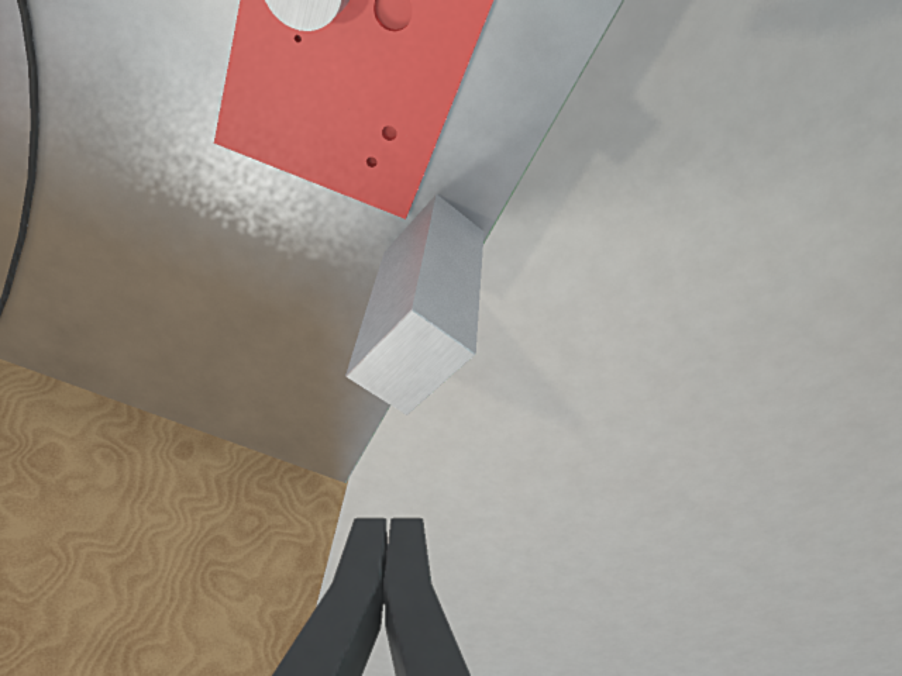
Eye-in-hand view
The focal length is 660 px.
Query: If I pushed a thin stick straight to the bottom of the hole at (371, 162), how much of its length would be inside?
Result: approximately 1 cm
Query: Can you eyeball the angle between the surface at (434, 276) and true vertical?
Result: approximately 0°
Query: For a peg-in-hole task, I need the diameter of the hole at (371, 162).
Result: approximately 1 cm
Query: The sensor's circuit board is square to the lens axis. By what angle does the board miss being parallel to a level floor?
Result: approximately 37°
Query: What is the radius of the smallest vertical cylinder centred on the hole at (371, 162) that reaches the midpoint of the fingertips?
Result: approximately 12 cm
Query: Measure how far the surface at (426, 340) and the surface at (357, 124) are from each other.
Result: approximately 21 cm
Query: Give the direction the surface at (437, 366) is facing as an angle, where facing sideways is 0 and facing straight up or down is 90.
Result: approximately 90°
